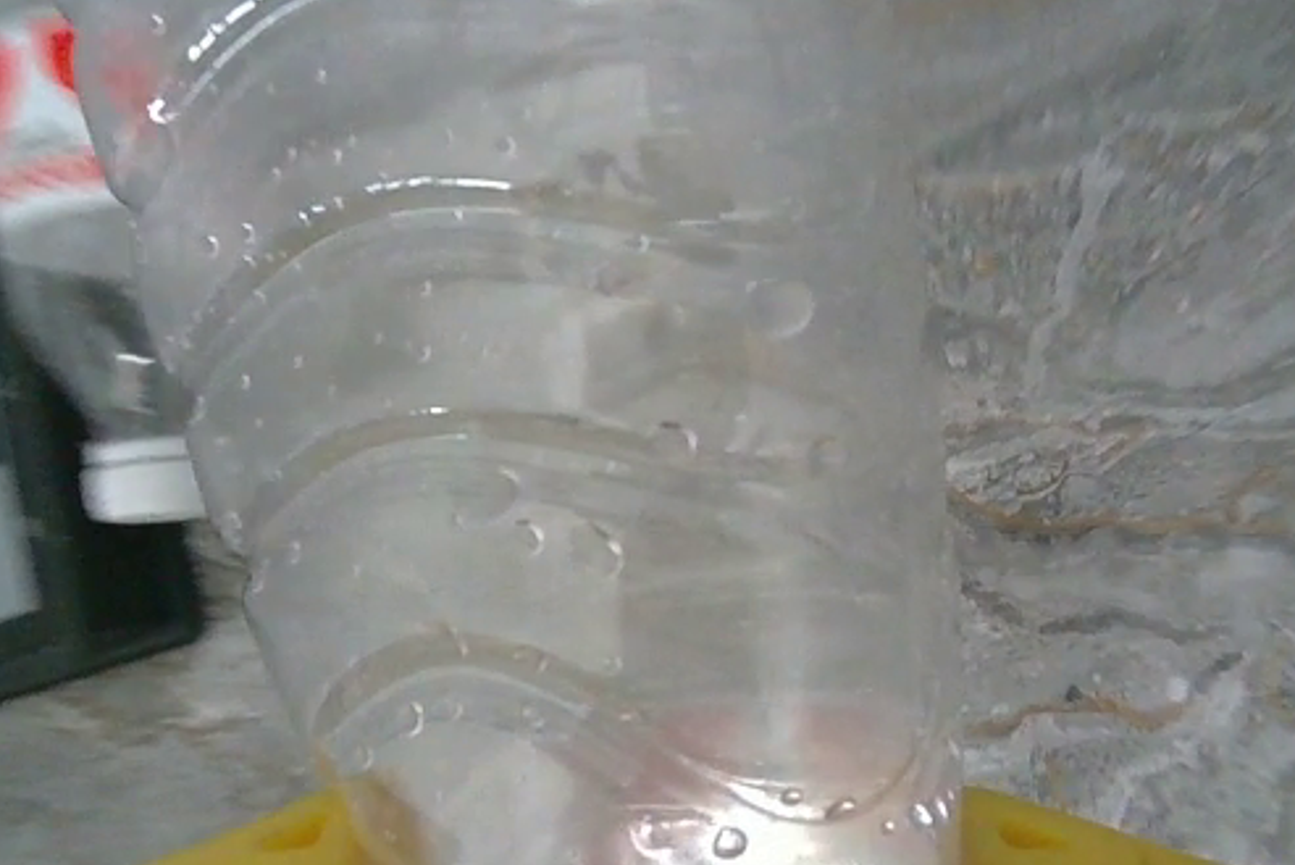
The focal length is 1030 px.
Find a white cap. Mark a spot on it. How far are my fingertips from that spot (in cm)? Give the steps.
Where the fingertips would meet: pixel (677, 839), depth ~ 9.3 cm
White cap: pixel (140, 482), depth ~ 25.4 cm
Forward = object depth - fingertip depth = 25.4 - 9.3 = 16.1 cm
Right of the fingertips ~ -13.2 cm
Down from the fingertips ~ -2.8 cm
Total distance = sqrt(forward**2 + right**2 + down**2) = sqrt(16.1**2 + (-13.2)**2 + (-2.8)**2) = 21.0 cm
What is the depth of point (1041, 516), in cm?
22.9
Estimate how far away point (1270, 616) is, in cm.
21.4
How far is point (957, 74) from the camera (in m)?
0.238
